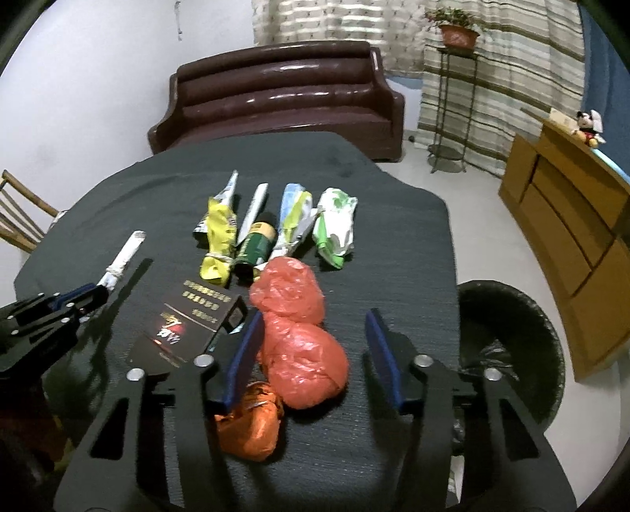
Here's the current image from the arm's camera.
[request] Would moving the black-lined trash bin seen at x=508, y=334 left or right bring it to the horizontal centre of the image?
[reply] Left
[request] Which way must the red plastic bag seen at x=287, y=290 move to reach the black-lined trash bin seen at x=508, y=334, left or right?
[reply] Right
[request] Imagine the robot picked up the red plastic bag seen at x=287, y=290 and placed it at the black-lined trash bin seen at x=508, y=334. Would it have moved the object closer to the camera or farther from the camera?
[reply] Farther
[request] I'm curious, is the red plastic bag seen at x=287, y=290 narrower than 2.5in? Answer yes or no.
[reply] Yes
